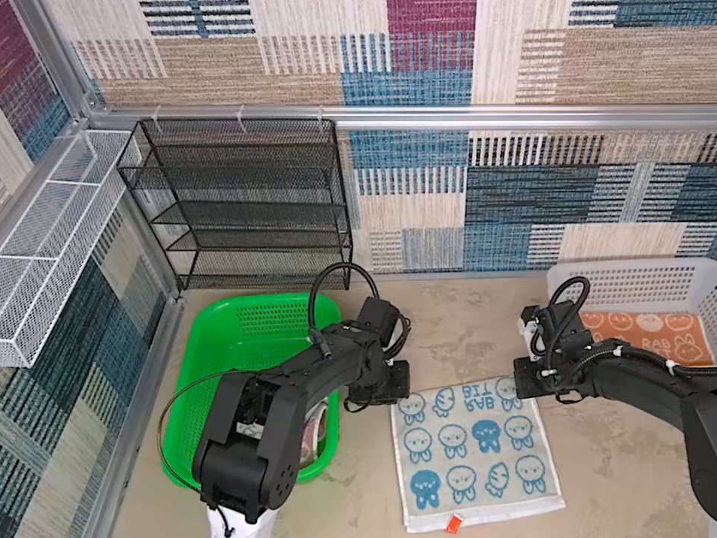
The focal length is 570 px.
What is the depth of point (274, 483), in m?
0.567
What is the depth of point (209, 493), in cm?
57.8
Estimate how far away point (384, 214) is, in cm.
115.1
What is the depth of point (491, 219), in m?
1.168
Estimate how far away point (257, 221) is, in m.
1.157
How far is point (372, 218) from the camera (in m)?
1.153
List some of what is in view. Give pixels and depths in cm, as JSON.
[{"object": "black wire mesh shelf", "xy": [239, 202], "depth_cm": 111.6}, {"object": "white wire mesh tray", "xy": [10, 311], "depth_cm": 71.9}]
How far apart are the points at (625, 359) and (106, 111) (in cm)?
89.4
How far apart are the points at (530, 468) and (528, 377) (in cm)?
15.4
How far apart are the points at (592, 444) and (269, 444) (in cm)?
60.7
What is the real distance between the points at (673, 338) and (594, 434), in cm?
27.0
